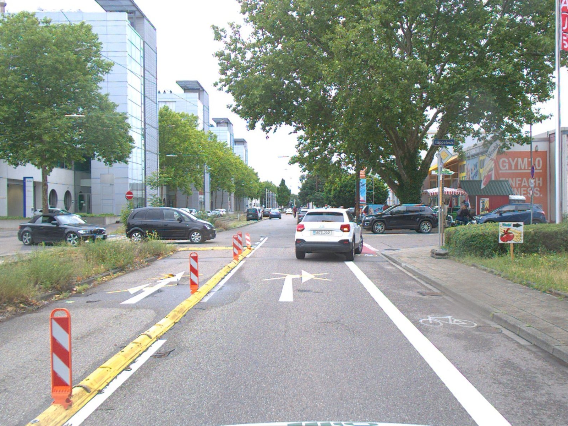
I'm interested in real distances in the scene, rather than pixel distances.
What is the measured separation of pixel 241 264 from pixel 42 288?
6.65 m

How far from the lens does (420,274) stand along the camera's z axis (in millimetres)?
13605

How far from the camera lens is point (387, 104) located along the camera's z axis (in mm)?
31860

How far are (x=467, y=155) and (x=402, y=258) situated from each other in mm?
37597

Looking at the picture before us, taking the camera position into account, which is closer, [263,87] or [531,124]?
[263,87]

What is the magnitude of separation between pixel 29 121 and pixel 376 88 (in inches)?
1252

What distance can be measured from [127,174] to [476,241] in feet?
206

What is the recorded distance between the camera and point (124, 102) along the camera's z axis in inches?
2874

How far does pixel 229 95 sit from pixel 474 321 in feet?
109

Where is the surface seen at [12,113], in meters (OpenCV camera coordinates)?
(-21.92, -7.64, 47.04)

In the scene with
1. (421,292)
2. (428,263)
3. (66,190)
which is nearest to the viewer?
(421,292)

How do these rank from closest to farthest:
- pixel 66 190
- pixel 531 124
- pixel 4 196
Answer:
pixel 531 124 < pixel 4 196 < pixel 66 190

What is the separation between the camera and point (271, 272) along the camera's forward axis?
14314mm

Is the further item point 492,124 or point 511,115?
point 492,124

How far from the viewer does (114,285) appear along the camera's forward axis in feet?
41.4

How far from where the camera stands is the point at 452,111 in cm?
3746

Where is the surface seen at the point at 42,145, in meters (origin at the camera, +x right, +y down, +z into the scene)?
(-21.53, -5.78, 51.79)

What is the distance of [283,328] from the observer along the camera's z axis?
764 centimetres

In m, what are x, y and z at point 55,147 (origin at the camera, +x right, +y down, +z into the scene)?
(-18.48, -5.05, 46.99)

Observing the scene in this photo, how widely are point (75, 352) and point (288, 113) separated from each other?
117ft

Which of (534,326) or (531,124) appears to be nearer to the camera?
(534,326)

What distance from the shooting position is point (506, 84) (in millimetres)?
32717

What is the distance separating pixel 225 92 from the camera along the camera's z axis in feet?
128
